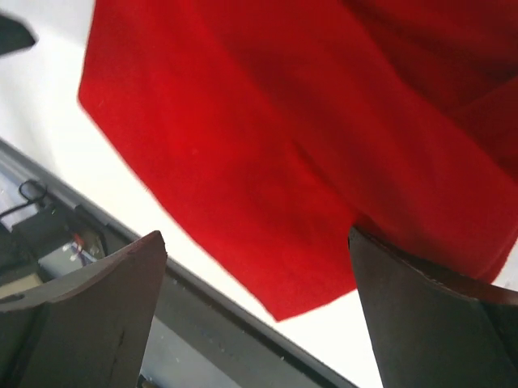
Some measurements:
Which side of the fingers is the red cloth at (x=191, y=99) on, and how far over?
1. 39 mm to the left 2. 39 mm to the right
1. 39 mm to the left
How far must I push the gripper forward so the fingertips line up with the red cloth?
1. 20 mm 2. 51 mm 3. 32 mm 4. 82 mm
4. 82 mm
